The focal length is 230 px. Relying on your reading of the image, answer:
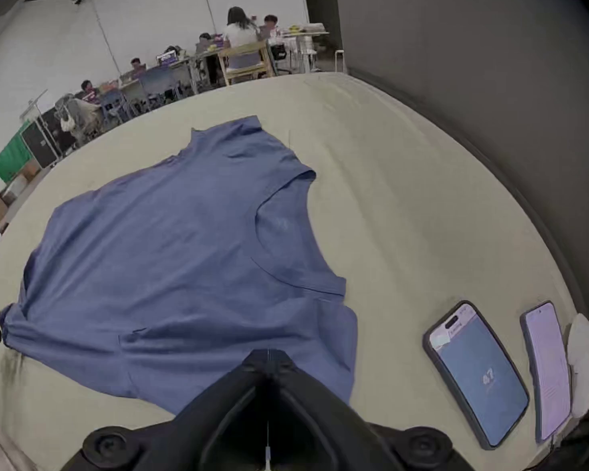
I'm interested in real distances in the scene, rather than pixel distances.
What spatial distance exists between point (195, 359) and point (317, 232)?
0.645ft

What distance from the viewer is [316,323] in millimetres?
204

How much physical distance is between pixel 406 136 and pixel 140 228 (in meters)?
0.55

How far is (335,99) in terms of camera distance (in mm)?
624

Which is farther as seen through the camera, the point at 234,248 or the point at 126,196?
the point at 126,196

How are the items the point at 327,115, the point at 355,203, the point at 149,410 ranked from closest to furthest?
1. the point at 149,410
2. the point at 355,203
3. the point at 327,115

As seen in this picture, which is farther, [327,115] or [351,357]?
[327,115]

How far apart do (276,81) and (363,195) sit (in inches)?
36.67

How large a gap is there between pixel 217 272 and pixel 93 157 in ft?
3.15

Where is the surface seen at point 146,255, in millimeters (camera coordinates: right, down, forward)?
(-209, 24, 275)

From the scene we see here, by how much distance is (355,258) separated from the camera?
0.25 meters

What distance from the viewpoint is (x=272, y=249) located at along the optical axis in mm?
265

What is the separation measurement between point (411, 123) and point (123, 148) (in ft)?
2.96

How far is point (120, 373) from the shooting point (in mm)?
165

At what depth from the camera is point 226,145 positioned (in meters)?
0.47

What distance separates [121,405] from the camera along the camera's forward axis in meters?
0.14

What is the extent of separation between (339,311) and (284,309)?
5.3 cm

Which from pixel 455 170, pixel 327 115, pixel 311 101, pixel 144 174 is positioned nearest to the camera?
pixel 455 170

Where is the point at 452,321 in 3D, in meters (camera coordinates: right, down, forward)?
(0.165, 0.082, 0.189)

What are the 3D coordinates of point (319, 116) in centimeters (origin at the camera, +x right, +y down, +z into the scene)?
(6.9, -30.1, 53.1)

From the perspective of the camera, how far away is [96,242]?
310 mm

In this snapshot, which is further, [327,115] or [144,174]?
[327,115]

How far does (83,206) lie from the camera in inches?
15.95
